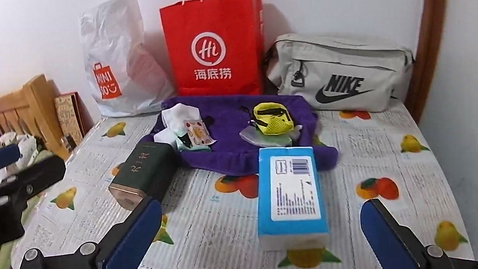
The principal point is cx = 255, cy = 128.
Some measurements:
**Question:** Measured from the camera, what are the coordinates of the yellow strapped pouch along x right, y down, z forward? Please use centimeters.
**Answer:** (1.9, -2.3, 43.0)

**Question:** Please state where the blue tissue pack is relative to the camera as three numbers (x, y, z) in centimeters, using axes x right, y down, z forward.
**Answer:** (3.7, 10.9, 27.9)

